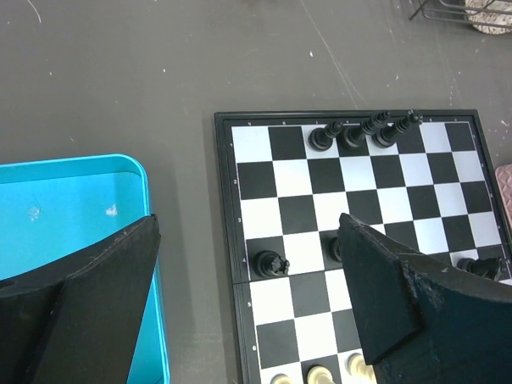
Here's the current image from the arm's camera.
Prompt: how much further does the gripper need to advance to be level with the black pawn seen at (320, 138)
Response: In the pointing direction, the distance still to close between the jaws and the black pawn seen at (320, 138) is 0.156m.

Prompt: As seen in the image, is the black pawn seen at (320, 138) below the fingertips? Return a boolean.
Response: False.

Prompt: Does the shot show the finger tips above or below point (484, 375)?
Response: The finger tips appear above point (484, 375) in the shot.

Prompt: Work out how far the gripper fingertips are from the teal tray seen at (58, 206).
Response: Right now, the teal tray is 0.210m from the gripper tips.

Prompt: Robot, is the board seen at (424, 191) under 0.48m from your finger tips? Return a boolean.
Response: True

